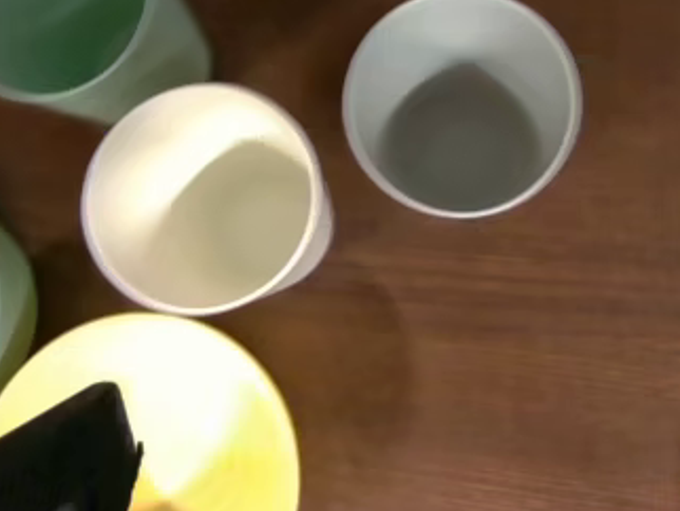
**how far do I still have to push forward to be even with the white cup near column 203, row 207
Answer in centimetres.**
19.2 centimetres

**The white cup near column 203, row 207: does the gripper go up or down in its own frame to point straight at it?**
Down

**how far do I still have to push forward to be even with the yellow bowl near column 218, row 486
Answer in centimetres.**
12.7 centimetres

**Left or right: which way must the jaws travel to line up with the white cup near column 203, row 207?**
Left

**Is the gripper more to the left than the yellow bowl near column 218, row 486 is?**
No

